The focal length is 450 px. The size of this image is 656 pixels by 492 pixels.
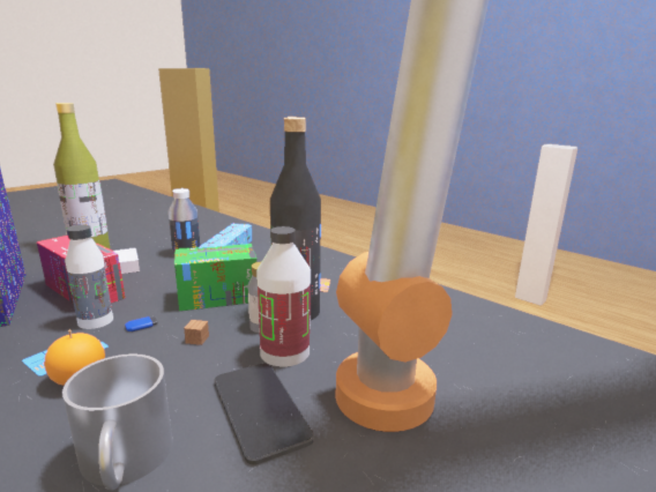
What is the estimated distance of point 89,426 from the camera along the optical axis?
38.3cm

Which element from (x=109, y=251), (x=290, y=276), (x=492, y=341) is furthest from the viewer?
(x=109, y=251)

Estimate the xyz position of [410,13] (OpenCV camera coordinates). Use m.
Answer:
(0.073, -0.205, 0.395)

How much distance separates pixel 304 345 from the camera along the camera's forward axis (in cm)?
58.6

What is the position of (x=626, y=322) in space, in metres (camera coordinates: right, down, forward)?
(1.377, 0.355, 2.017)

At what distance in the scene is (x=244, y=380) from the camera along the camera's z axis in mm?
538

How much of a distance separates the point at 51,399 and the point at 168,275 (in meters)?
0.358

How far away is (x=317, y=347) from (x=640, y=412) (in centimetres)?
39.8

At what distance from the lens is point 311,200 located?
63.5 cm

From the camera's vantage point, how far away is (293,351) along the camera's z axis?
0.576m

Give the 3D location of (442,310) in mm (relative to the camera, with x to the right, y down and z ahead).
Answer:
(116, 65, 448)

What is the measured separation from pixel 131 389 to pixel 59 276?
0.382m

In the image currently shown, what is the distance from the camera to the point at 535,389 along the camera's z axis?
1.771 ft

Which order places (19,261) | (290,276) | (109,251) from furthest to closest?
(19,261)
(109,251)
(290,276)

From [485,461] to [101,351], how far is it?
449 millimetres

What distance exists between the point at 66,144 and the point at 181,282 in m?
0.416

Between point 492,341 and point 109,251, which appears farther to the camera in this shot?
point 109,251

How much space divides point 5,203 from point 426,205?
2.388ft

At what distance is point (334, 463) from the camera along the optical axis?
430 millimetres

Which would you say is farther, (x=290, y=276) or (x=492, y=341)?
(x=492, y=341)

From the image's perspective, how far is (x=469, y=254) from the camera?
2.836 m

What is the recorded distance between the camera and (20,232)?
3.538ft

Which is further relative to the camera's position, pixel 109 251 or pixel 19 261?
pixel 19 261
